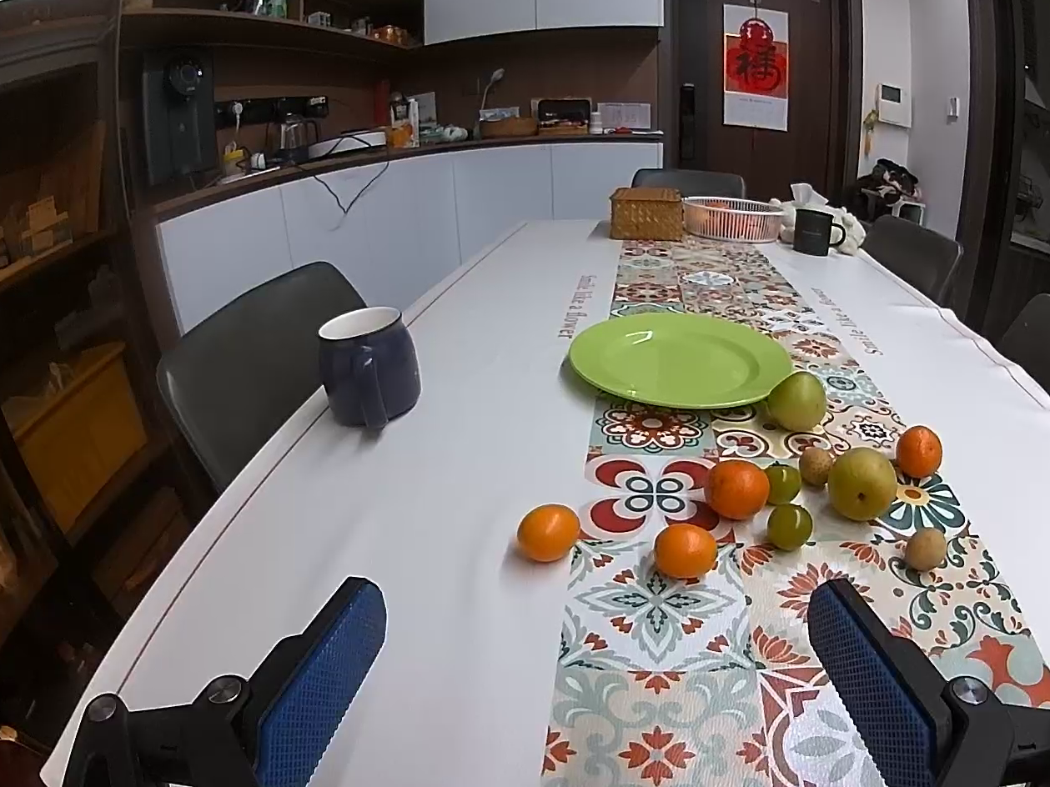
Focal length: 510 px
[request] Who's closer to the camera, the dark mug at (368, 357) or the green plate at (669, 361)?
1. the dark mug
2. the green plate
[reply] 1
[request] How far should the jaws open to grab the orange at (738, 485)?
1. 1.0 inches
2. 1.6 inches
3. 2.4 inches
[reply] 2
[request] How far does the camera sit from the orange at (738, 485)?
1. 12.0 inches
2. 18.7 inches
[reply] 1
